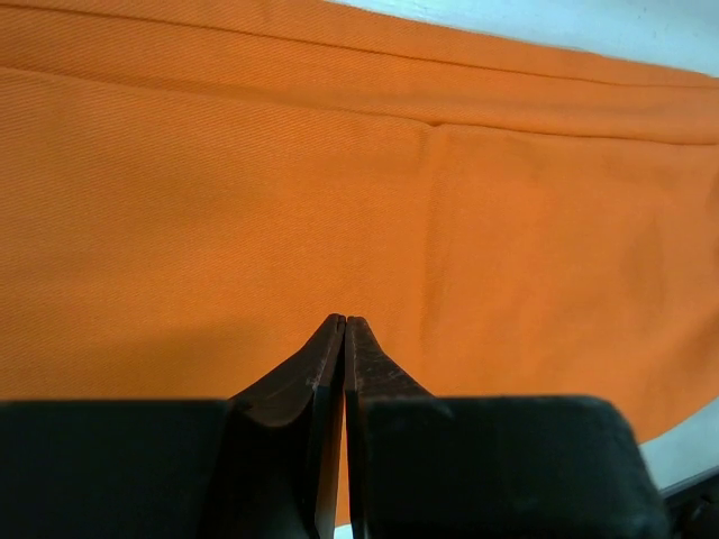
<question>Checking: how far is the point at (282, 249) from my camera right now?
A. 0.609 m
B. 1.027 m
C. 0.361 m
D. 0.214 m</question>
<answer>D</answer>
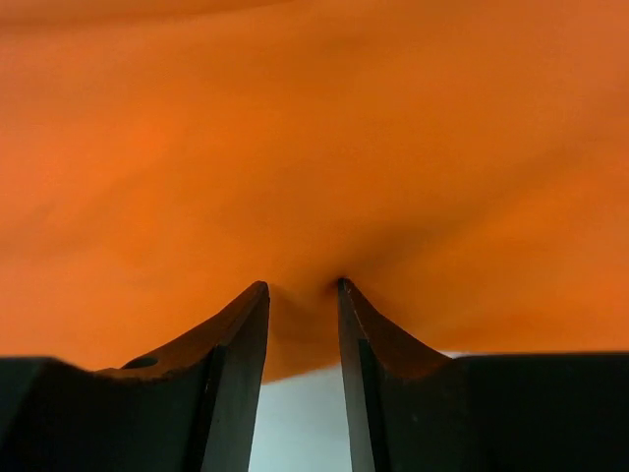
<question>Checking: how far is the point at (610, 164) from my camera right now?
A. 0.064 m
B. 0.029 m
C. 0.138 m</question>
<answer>C</answer>
